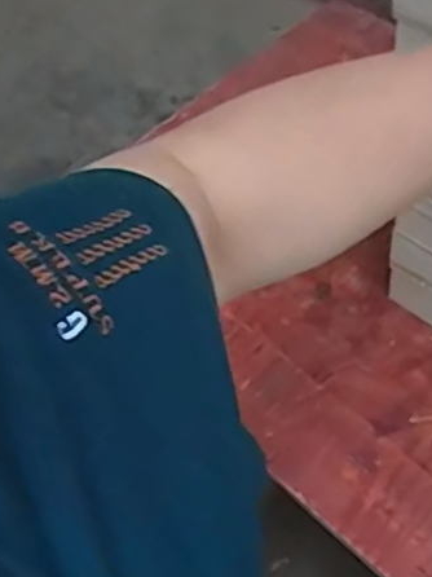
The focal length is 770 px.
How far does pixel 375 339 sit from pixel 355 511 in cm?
18.5

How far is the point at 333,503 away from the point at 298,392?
0.386 ft

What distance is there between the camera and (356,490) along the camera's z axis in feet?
2.321

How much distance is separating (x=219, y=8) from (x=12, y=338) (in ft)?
5.973

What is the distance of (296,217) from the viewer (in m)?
0.323

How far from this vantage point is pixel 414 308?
791mm

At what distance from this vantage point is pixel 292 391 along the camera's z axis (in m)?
0.771

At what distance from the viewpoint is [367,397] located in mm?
758

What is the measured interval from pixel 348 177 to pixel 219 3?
1682 mm

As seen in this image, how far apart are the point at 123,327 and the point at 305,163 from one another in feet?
0.409

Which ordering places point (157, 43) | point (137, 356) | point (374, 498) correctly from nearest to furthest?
1. point (137, 356)
2. point (374, 498)
3. point (157, 43)

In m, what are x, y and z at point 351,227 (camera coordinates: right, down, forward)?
(0.060, -0.027, 0.335)

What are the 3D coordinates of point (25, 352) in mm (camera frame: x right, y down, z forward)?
(-46, 16, 194)

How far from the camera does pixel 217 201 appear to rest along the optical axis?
318 mm

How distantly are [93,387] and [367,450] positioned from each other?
1.846ft

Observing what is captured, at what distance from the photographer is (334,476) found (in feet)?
2.346

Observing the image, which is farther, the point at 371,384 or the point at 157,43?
the point at 157,43

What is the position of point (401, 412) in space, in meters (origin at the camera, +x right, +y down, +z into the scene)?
(0.184, 0.122, 0.747)

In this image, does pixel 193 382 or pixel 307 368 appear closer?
pixel 193 382

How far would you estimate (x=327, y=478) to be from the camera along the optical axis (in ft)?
2.347

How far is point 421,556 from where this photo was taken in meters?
0.669

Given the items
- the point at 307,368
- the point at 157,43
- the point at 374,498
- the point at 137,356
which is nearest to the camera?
the point at 137,356

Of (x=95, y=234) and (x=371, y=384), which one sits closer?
(x=95, y=234)
